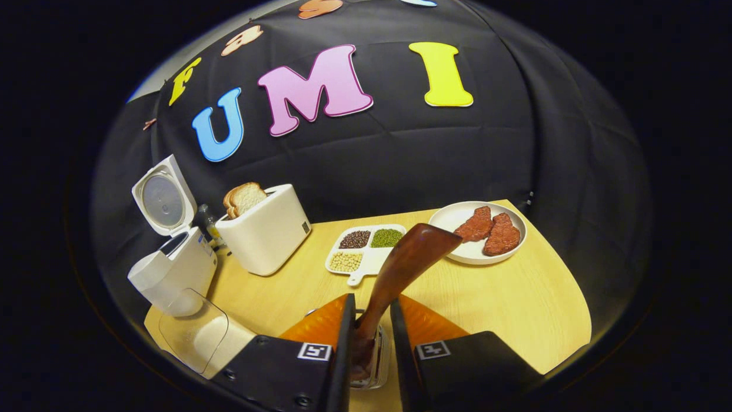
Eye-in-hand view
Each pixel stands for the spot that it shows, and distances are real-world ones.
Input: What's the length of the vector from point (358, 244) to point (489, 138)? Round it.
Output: 52 centimeters
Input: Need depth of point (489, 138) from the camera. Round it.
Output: 45 centimeters
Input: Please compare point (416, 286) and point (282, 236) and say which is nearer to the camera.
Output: Point (416, 286)
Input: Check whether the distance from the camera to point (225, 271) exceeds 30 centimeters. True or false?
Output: True
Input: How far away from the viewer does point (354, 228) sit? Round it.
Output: 43 centimeters
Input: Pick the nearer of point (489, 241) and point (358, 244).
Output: Point (489, 241)
